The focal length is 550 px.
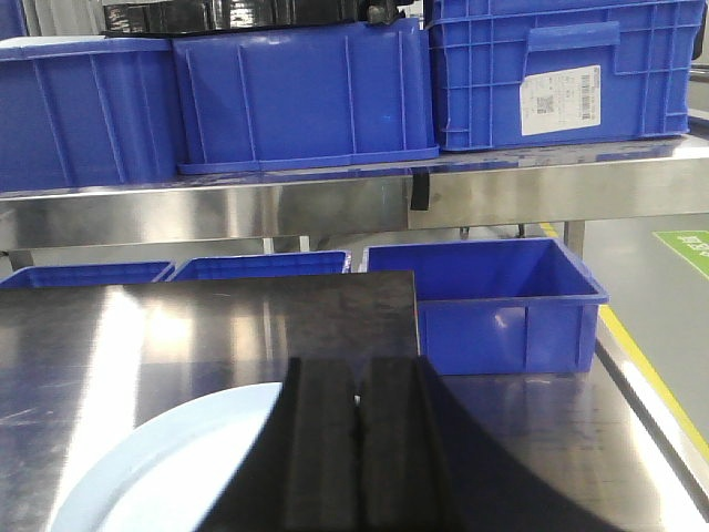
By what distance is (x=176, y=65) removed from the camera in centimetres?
71.1

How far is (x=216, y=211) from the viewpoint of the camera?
0.591 m

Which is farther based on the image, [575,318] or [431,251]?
[431,251]

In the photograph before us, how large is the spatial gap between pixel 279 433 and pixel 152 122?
2.147ft

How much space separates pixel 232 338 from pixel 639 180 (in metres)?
0.424

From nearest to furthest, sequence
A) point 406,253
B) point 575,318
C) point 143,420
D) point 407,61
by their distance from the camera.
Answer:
point 143,420
point 407,61
point 575,318
point 406,253

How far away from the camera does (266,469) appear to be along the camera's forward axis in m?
0.085

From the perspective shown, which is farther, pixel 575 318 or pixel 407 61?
pixel 575 318

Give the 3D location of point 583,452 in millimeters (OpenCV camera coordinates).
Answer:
(378, 330, 940)

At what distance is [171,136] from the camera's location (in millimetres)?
727

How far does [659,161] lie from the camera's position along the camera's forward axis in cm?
54.9

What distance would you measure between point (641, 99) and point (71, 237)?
0.687 m

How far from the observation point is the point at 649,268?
8.366ft

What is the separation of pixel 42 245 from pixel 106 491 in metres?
0.386

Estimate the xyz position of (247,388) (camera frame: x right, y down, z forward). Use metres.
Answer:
(-0.072, 0.088, 0.366)

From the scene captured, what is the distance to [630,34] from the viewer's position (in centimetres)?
66.4

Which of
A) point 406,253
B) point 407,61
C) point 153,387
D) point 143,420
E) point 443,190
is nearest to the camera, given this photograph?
point 143,420

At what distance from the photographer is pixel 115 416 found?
39.9 centimetres

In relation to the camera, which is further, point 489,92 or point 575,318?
point 575,318

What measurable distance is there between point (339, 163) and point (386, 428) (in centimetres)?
65.3

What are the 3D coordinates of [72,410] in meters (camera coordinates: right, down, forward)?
(-0.208, 0.114, 0.411)

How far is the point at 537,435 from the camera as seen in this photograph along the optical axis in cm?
99.6

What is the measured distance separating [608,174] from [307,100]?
37.0 cm
